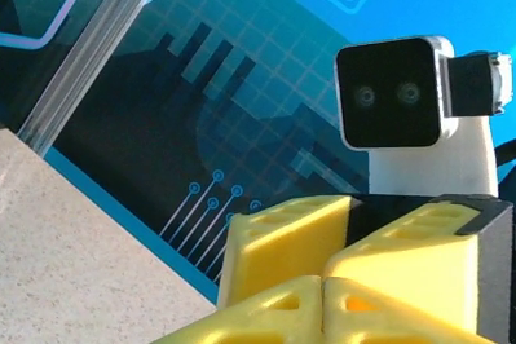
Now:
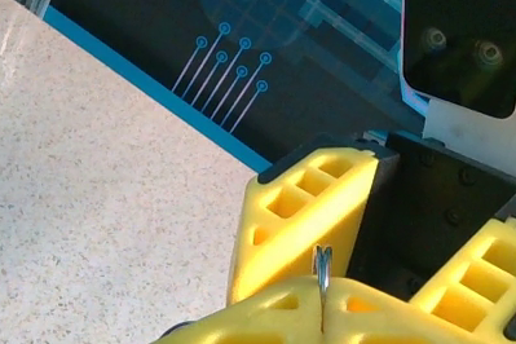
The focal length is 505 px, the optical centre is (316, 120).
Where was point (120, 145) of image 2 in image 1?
[101, 287]
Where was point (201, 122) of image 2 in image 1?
[185, 268]
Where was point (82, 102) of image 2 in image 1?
[68, 241]
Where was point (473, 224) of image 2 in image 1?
out of view
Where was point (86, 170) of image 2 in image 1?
[62, 311]
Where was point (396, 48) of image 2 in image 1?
hidden
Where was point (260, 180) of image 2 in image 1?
moved
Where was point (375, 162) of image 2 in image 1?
moved
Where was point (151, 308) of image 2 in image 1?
out of view
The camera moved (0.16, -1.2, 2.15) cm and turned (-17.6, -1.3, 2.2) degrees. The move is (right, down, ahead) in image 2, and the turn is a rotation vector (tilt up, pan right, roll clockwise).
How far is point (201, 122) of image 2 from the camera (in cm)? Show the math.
Match in image 1: (185, 268)
Lens distortion: small
With the camera's turn undone = (185, 268) rotated by (17.6, 1.3, -2.2) degrees = (205, 113)
Disparity in y = 113 − 122 = -9 px, too small to triangulate
Depth ≈ 77.1 cm
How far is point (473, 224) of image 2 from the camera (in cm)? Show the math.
Match in image 1: out of view, so can't triangulate
Depth ≈ 16.7 cm
